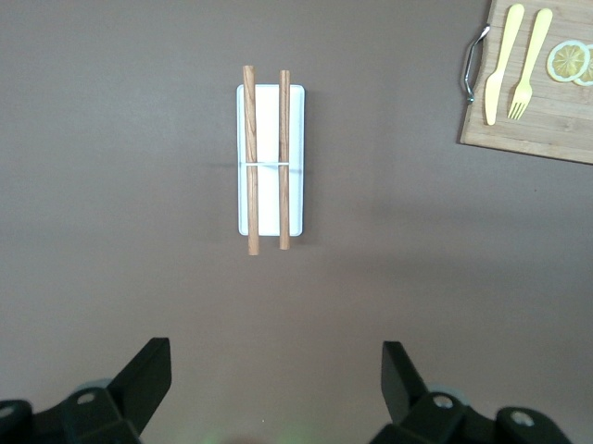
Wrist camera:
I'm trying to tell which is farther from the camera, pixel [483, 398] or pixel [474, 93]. Pixel [483, 398]
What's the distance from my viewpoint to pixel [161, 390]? 0.145m
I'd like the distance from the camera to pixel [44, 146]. 0.580m
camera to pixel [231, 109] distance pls 0.573m
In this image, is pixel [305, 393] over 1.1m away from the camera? No
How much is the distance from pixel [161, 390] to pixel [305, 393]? 0.575m
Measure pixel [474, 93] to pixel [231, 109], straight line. 0.387m
